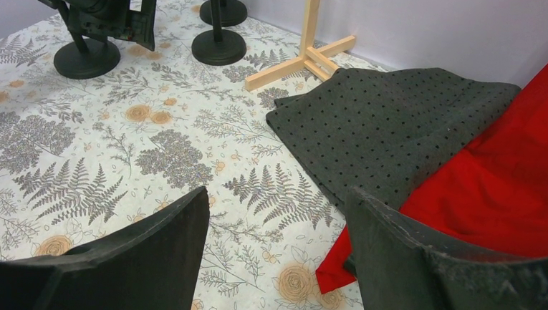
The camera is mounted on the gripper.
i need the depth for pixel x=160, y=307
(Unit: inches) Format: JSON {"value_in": 3.5}
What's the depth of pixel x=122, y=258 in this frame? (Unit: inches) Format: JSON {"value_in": 2.7}
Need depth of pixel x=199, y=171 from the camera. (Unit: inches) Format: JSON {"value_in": 17.7}
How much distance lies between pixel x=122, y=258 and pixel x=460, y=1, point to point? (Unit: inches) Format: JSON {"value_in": 24.7}
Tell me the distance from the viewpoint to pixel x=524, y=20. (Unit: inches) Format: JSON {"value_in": 19.0}
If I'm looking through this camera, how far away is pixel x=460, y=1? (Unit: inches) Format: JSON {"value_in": 20.1}
